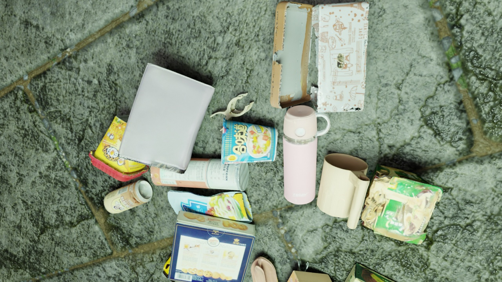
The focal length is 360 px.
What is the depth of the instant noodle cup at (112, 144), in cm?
83.2
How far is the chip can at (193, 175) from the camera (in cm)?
81.0
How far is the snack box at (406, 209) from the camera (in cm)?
67.5
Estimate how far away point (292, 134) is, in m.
0.72
